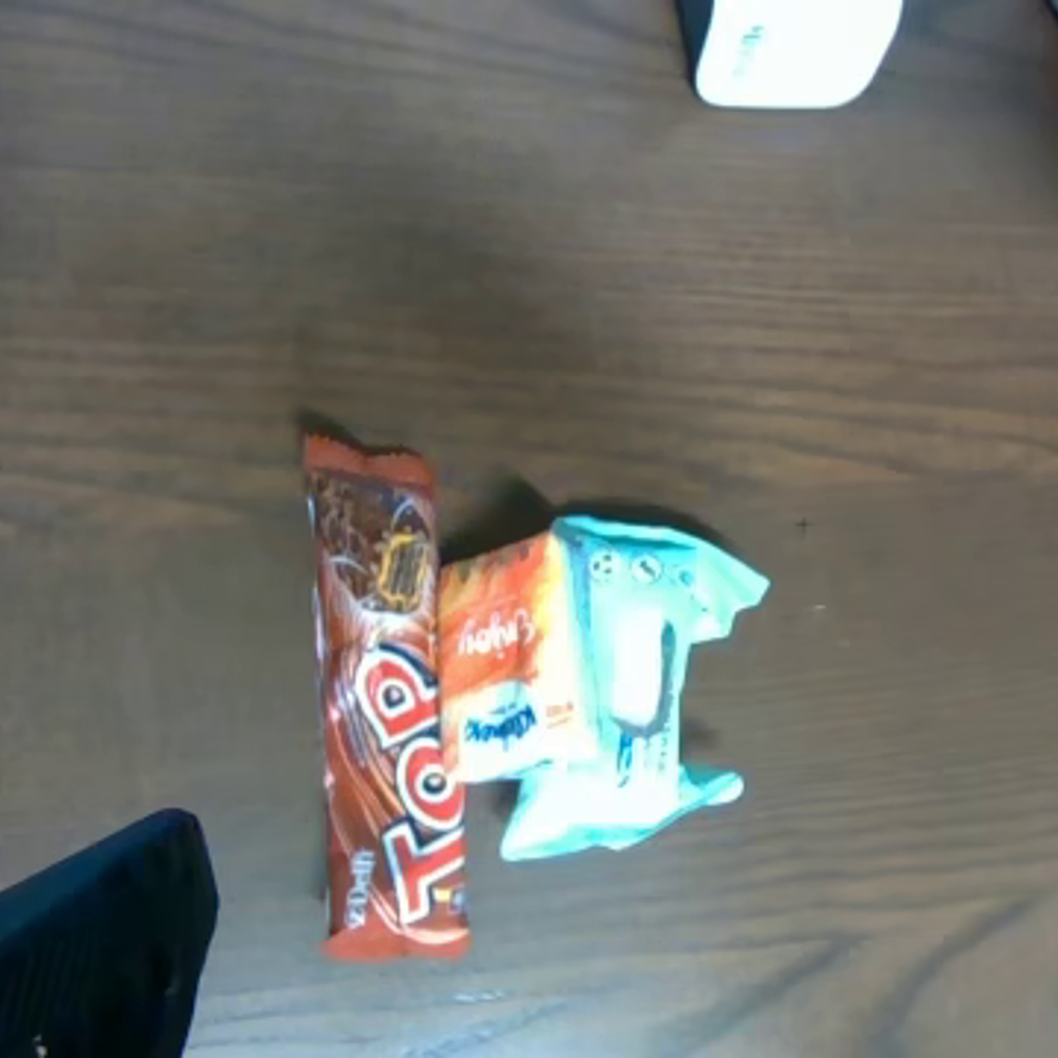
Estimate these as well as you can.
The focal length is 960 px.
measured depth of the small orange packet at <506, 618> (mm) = 312
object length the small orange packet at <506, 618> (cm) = 7.1
